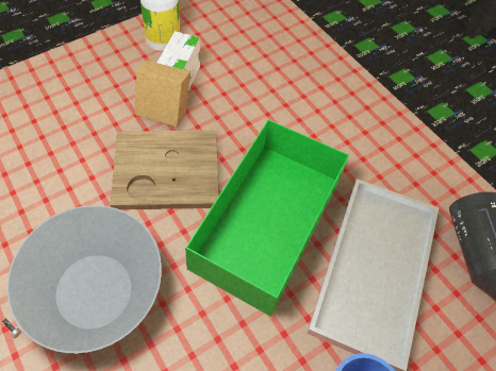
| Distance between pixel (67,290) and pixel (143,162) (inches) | 7.9 in |
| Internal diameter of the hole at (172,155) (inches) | 0.8 in |
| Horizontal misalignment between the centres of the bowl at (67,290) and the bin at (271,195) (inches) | 9.5 in |
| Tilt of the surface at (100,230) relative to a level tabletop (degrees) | 56 deg |
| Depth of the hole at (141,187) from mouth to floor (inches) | 0.4 in |
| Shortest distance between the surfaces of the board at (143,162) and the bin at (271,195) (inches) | 0.3 in |
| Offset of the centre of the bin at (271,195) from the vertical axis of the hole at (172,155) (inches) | 6.5 in |
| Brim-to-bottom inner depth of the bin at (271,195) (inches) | 2.6 in |
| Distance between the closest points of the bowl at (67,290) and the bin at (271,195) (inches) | 1.2 in |
